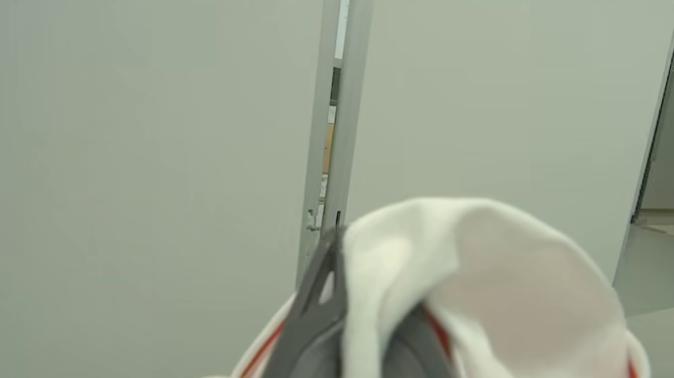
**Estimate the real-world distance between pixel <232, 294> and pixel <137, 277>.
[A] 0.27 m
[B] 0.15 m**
[B]

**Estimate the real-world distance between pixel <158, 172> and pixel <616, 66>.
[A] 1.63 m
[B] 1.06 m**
[B]

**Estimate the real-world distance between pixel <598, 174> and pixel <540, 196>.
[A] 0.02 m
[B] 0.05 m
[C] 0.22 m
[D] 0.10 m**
[C]

